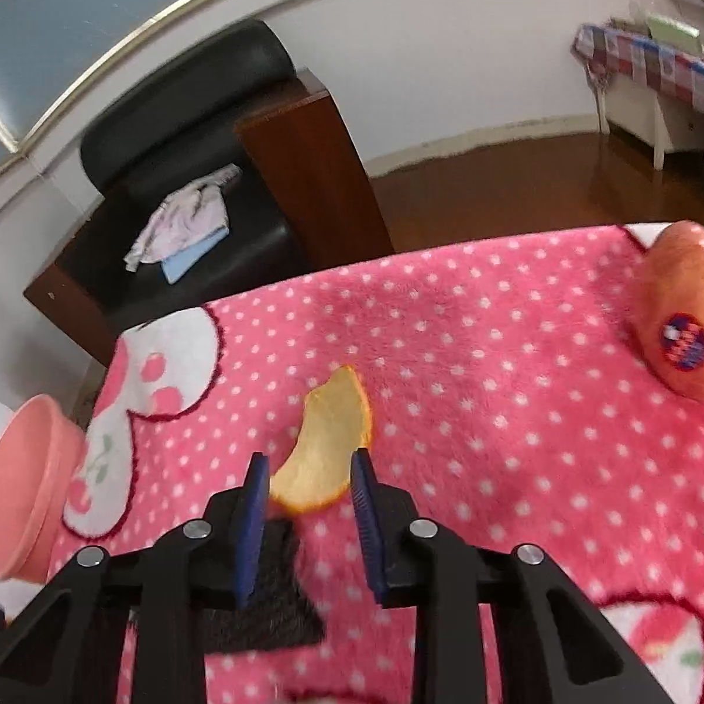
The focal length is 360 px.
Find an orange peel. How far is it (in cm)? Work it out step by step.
Pixel: (312, 480)
Endpoints: (298, 514), (356, 374)
Size in pixels = sqrt((356 - 298)^2 + (514 - 374)^2) = 152 px
Real size ≈ 7.5 cm
Depth = focal length * real size / size in pixels = 360 * 7.5 / 152 = 17.8 cm
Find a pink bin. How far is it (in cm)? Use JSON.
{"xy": [38, 452], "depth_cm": 36.7}
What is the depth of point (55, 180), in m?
1.147
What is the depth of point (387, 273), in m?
0.221
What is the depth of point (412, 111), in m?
1.060
